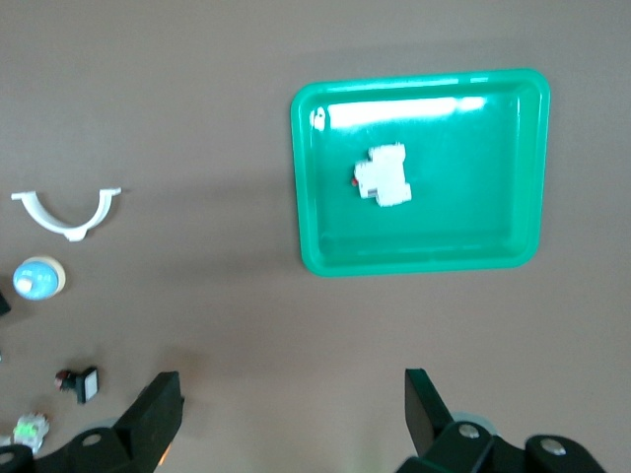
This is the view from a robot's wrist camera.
the spot at pixel (157,43) depth (from camera) - 506 millimeters.
lens-to-spot at pixel (286,28) distance - 496 millimeters.
distance from camera to the spot at pixel (611,262) - 557 millimeters.
sensor-to-spot at pixel (524,202) distance - 527 millimeters.
